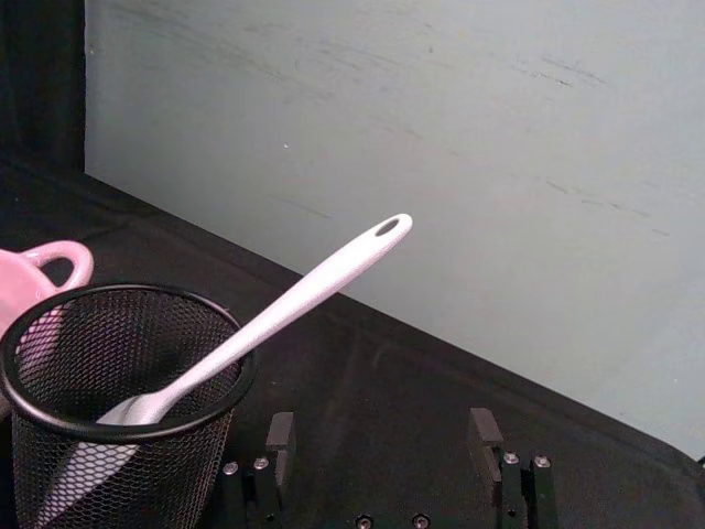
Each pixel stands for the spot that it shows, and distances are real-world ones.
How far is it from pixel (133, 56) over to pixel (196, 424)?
81.2 cm.

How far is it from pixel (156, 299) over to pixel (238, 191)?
61.8 cm.

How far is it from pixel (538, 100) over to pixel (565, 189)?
13.1 cm.

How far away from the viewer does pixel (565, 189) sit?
62.5 cm.

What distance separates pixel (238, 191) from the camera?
79.3 cm.

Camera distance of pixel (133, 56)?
76.0 cm.

